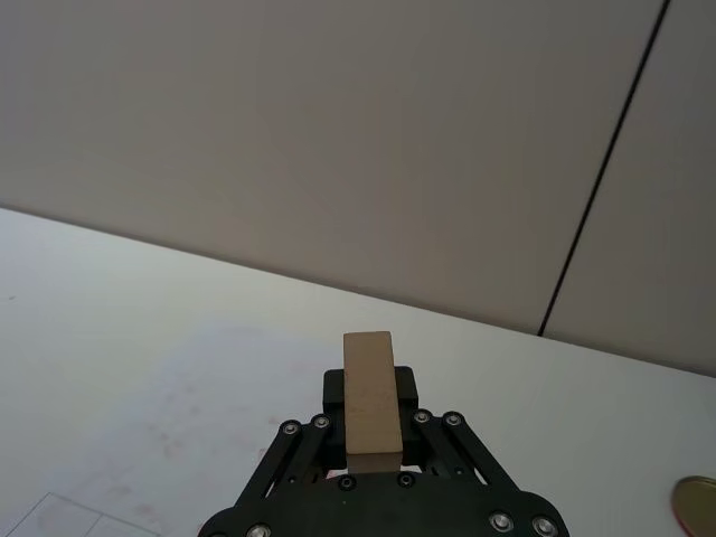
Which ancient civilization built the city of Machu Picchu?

The Inca civilization built Machu Picchu.

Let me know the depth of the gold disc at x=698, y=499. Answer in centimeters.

Roughly 34.7 centimetres.

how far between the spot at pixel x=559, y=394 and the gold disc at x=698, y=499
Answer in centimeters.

Roughly 12.4 centimetres.

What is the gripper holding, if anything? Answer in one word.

Block

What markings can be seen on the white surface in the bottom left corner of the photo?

There are thin, dark straight lines drawn there.

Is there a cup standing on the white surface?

No, there's no cup in view.

